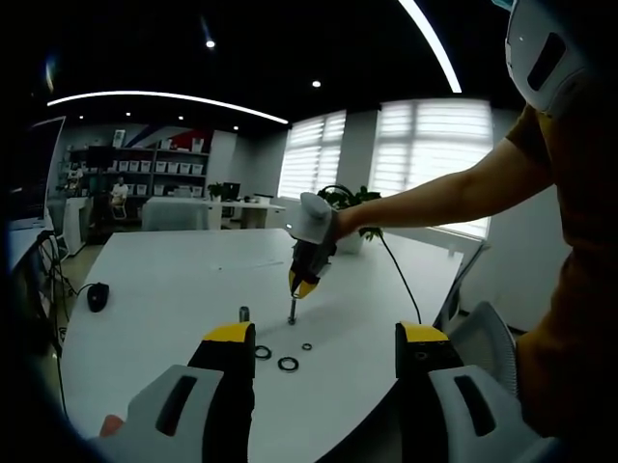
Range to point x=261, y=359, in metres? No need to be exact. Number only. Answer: 0.3
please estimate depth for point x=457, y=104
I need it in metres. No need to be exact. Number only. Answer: 1.8
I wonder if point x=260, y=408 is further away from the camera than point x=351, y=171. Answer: No
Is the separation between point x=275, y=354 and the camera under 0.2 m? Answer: No
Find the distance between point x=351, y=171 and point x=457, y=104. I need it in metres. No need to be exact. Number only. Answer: 2.0
